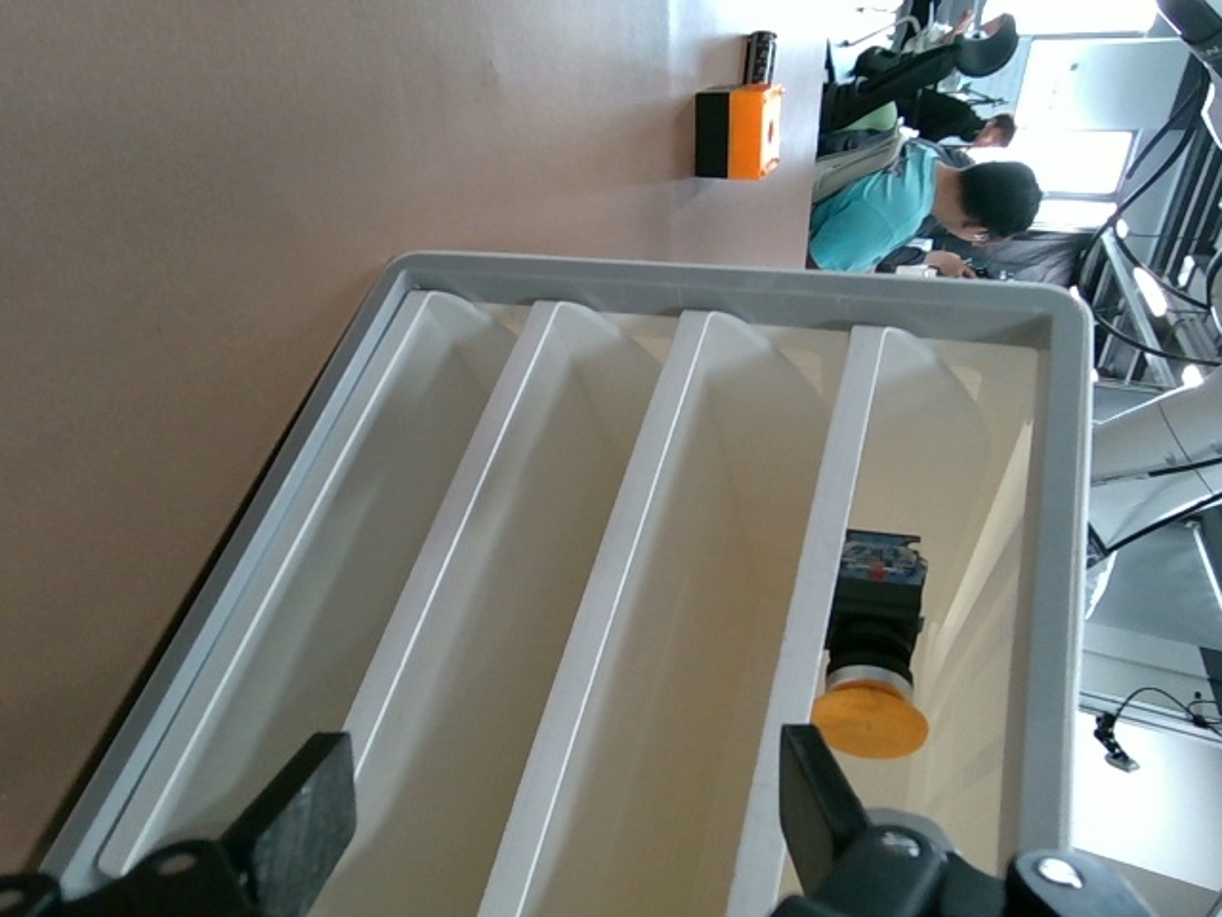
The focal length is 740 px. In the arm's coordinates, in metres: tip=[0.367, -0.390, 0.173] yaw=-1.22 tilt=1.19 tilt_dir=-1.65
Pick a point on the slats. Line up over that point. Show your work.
Slats: pixel (575, 631)
Going straight down, the gripper lands at: (60, 570)
Error right in the image: about 0.060 m
Error up in the image: about -0.024 m
Image right, in the arm's axes = (cos(yaw), sin(yaw)) = (cos(-1.22), sin(-1.22)) = (0.344, -0.939)
Image up, in the arm's axes = (-sin(yaw), cos(yaw)) = (0.939, 0.344)
Move = error right * image right + error up * image up = 0.060 * (0.344, -0.939) + (-0.024) * (0.939, 0.344) = (-0.002, -0.065) m
New position = tip + move = (0.367, -0.390) + (-0.002, -0.065) = (0.365, -0.455) m
Length of the move = sqrt((-0.002)^2 + (-0.065)^2) = 0.065 m
Already lined up (within 0.02 m)? 0.065 >= 0.02, so no
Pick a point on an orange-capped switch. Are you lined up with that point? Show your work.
Orange-capped switch: pixel (871, 658)
Going straight down, the gripper lands at: (60, 570)
Error right in the image: about 0.106 m
Error up in the image: about -0.044 m
Image right, in the arm's axes = (cos(yaw), sin(yaw)) = (cos(-1.22), sin(-1.22)) = (0.344, -0.939)
Image up, in the arm's axes = (-sin(yaw), cos(yaw)) = (0.939, 0.344)
Move = error right * image right + error up * image up = 0.106 * (0.344, -0.939) + (-0.044) * (0.939, 0.344) = (-0.005, -0.115) m
New position = tip + move = (0.367, -0.390) + (-0.005, -0.115) = (0.362, -0.505) m
Length of the move = sqrt((-0.005)^2 + (-0.115)^2) = 0.115 m
Lined up (within 0.02 m)? 0.115 >= 0.02, so no
